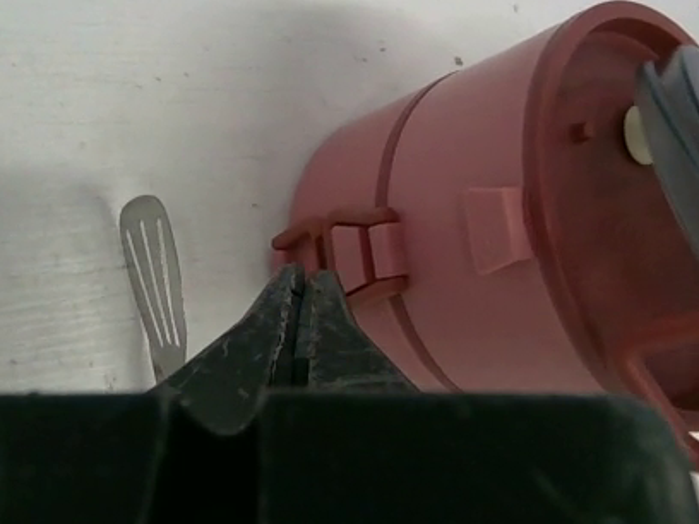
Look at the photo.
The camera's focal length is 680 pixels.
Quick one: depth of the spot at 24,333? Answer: 22.9 cm
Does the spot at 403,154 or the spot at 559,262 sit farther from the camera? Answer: The spot at 403,154
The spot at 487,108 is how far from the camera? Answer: 20.2 cm
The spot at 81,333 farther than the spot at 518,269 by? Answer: 5.2 cm
